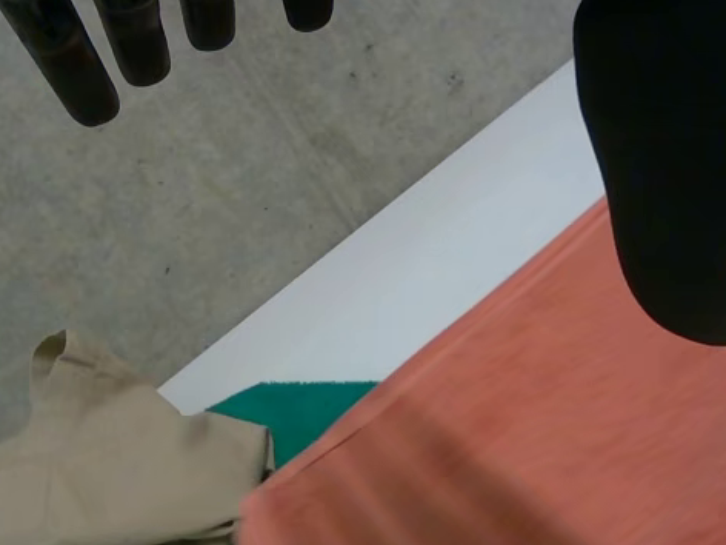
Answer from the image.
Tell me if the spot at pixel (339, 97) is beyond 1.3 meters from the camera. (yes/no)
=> no
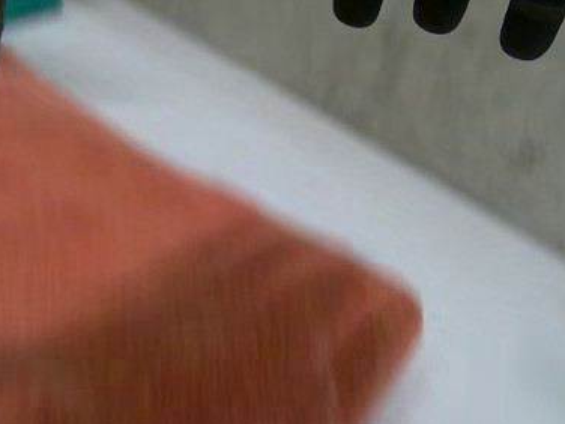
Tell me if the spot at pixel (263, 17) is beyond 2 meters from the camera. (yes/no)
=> no
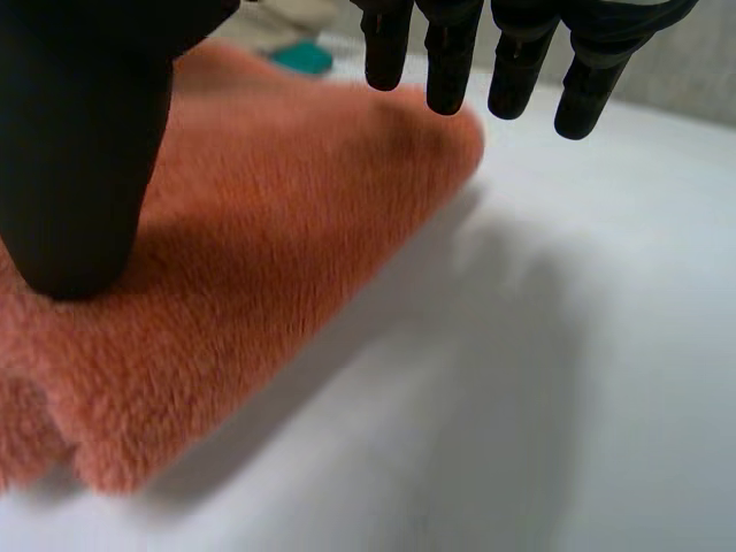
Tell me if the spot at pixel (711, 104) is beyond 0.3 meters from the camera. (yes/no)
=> yes
